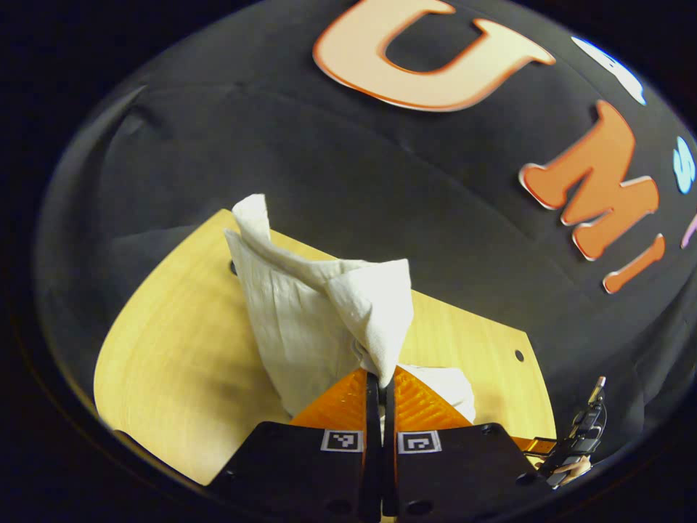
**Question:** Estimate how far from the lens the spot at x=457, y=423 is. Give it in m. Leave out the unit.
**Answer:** 0.063

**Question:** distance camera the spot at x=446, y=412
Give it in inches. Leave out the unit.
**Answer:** 2.8

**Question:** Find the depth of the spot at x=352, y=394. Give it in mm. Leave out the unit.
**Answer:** 94

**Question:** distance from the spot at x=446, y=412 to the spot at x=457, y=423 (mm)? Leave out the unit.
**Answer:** 9

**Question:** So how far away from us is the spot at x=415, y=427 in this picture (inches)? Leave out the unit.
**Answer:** 2.6

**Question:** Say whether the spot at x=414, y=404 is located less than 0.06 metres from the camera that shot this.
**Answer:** no

